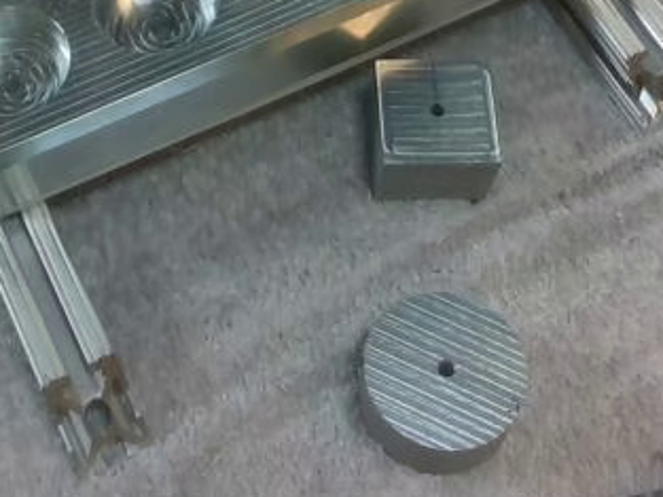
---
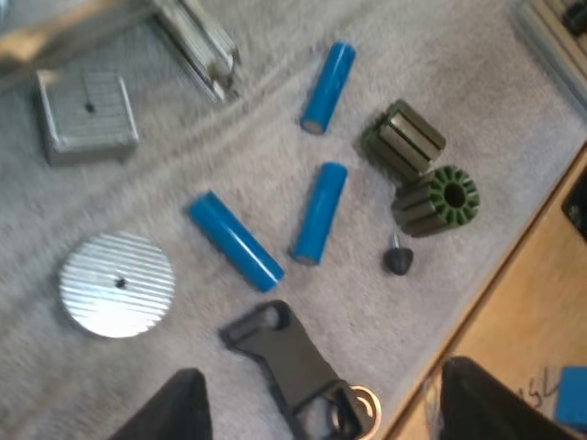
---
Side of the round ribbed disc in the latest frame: left.
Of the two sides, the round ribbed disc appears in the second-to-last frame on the right.
